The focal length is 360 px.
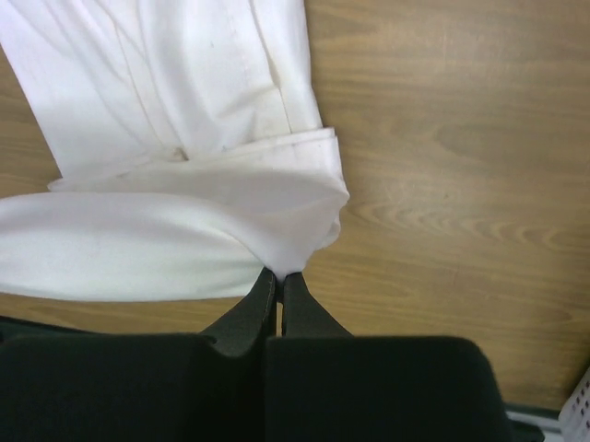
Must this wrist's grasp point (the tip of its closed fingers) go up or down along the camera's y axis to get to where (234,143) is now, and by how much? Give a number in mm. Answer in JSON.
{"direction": "up", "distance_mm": 82}

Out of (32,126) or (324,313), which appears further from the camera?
(32,126)

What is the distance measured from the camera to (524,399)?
0.375 meters

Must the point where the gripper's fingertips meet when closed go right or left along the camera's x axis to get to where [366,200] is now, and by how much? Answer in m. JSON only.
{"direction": "right", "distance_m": 0.063}

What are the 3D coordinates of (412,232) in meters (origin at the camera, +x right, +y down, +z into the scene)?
(0.099, 0.008, 0.311)

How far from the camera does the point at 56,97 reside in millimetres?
288

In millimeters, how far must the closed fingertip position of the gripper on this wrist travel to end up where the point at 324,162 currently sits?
146

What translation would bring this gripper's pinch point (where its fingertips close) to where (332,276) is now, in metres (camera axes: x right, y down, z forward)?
(0.038, 0.030, 0.186)

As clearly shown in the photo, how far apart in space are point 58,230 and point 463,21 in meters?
0.275

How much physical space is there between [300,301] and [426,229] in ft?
0.773

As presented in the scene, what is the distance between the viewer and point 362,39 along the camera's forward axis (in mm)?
254

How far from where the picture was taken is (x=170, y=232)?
6.07 inches

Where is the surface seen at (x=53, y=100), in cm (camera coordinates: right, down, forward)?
(-19.8, -9.9, 28.9)

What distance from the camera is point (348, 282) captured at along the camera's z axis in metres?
0.336

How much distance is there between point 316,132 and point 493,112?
5.22 inches

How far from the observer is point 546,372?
359mm

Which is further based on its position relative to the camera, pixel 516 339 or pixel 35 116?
pixel 516 339

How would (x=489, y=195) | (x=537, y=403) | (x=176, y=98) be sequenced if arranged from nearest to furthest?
(x=176, y=98) → (x=489, y=195) → (x=537, y=403)

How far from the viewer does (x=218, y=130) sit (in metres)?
0.278

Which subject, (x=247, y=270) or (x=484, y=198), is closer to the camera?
(x=247, y=270)

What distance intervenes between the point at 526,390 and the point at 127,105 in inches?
18.36

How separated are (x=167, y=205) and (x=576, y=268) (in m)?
0.340

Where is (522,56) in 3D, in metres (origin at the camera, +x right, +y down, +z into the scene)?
(0.158, -0.117, 0.251)

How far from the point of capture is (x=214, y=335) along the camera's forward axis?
76mm

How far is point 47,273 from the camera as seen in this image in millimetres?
167

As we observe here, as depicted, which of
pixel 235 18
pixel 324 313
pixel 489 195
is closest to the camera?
pixel 324 313

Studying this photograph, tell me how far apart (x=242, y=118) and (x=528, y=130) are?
0.216 metres
